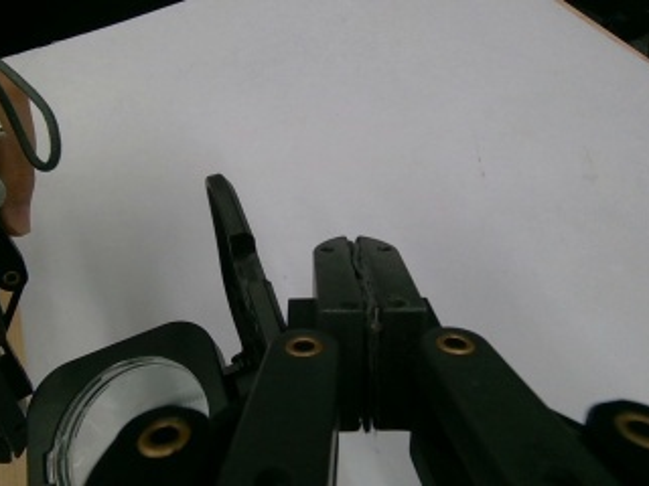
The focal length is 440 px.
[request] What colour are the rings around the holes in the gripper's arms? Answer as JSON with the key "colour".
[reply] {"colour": "gold"}
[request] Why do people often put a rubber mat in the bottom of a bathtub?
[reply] It helps stop people from slipping on the wet surface.
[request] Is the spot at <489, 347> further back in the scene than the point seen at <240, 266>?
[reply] nope
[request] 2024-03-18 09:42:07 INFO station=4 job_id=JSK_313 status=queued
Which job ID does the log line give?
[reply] JSK_313
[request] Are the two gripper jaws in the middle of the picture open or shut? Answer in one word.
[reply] Shut
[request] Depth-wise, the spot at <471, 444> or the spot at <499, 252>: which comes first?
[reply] the spot at <471, 444>
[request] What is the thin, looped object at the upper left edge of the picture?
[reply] A cable
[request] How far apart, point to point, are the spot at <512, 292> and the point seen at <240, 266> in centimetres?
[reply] about 20.6 centimeters
